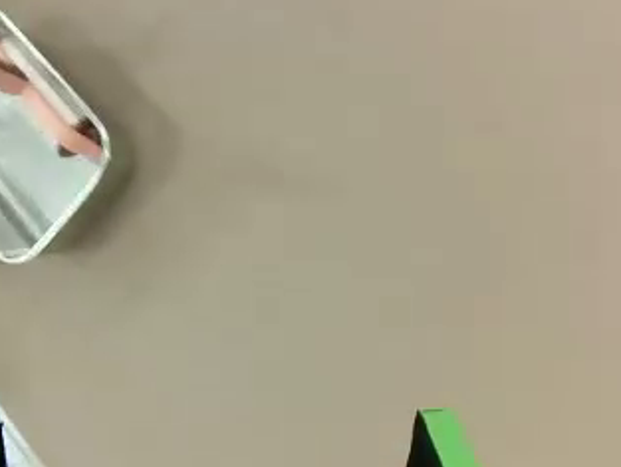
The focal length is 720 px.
shallower of the pan near (2, 161) and the spot at pixel (387, 179) = spot at pixel (387, 179)
shallower of the spot at pixel (118, 352) and the spot at pixel (568, 354) = spot at pixel (568, 354)
shallower of the spot at pixel (50, 348) and the spot at pixel (596, 66) = spot at pixel (596, 66)
shallower of the table near (419, 154) and the spot at pixel (2, 148) = table near (419, 154)
